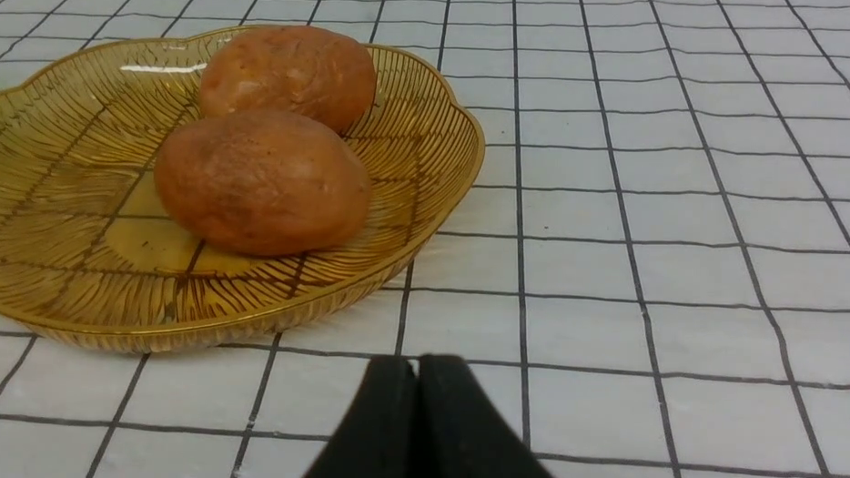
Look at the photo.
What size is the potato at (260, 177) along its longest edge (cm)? 9 centimetres
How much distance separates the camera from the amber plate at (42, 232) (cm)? 38 centimetres
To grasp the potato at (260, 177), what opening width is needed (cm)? 6 centimetres
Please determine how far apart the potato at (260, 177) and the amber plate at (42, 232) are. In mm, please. 121 millimetres
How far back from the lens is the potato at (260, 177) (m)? 0.33 metres
